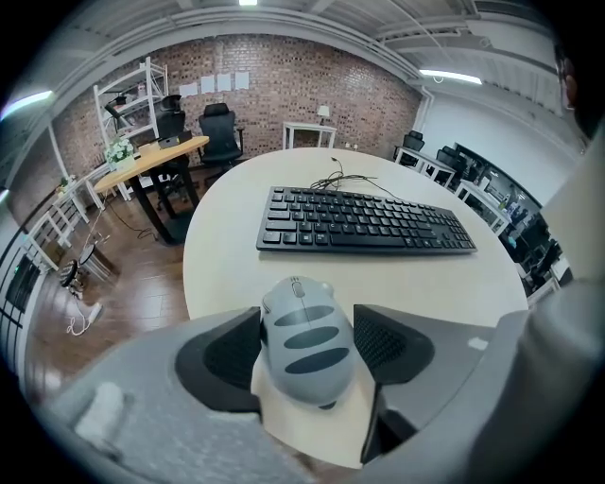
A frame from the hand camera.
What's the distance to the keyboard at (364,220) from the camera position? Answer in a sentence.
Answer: The z-distance from the camera to the keyboard at (364,220) is 19.9 cm.
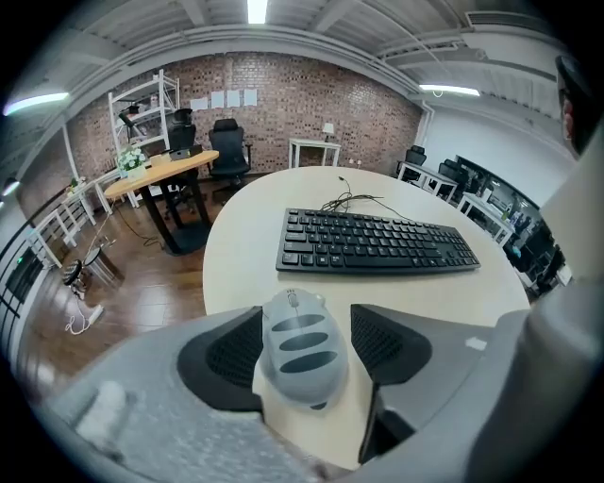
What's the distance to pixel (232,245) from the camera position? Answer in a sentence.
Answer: The z-distance from the camera to pixel (232,245) is 21.0 cm.
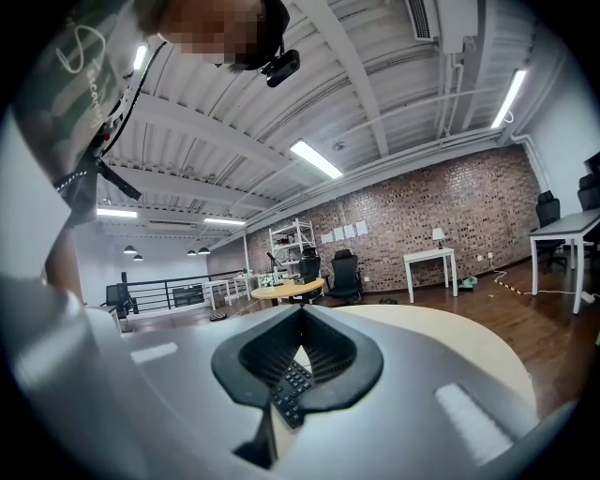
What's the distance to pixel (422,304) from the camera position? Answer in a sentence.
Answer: The z-distance from the camera to pixel (422,304) is 170.2 cm.
